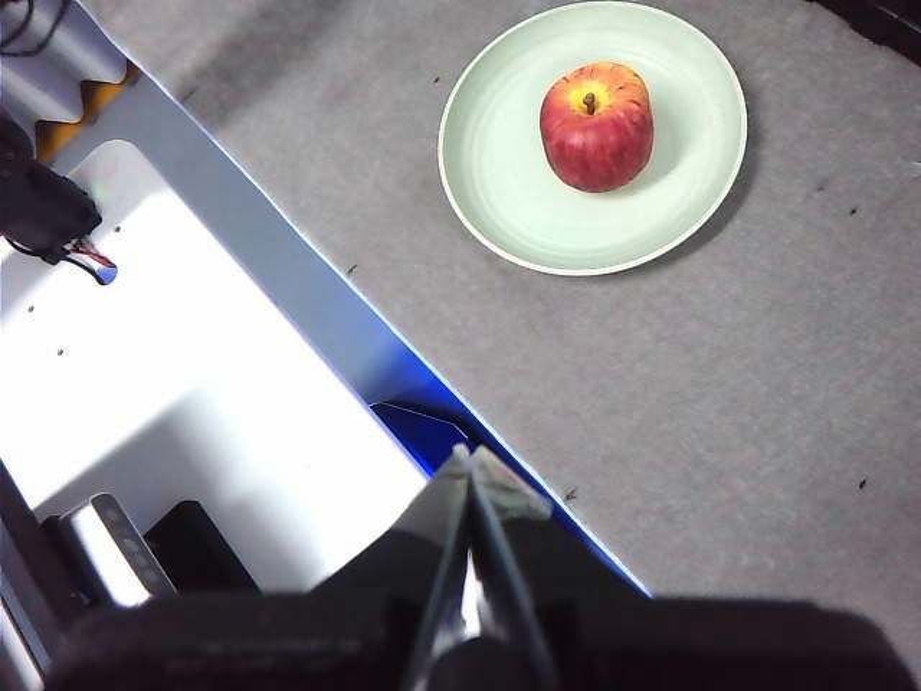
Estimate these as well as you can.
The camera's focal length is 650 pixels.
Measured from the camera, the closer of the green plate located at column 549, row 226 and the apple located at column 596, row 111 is the apple.
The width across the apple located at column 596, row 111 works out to 0.065 m.
